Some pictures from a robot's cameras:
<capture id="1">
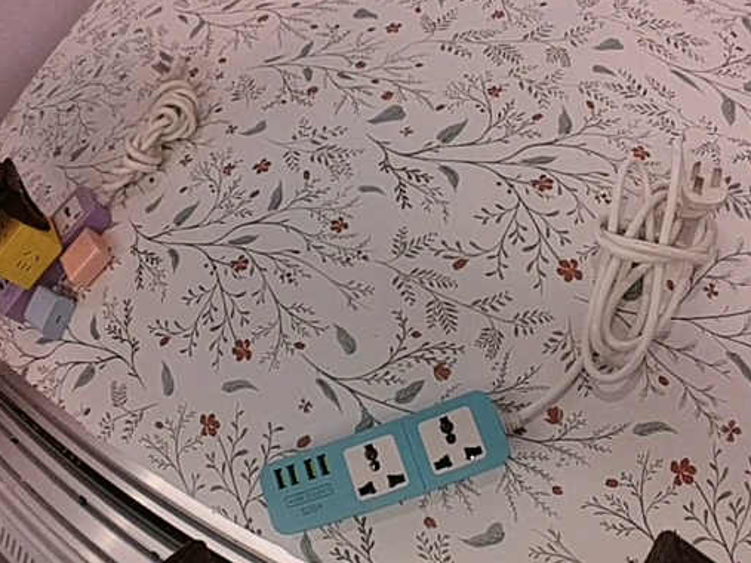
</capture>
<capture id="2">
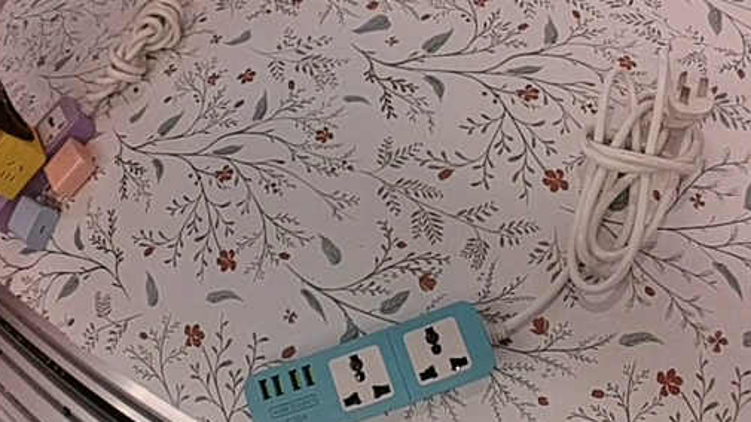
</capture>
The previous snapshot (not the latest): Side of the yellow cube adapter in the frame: left.
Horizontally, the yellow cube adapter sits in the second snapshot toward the left.
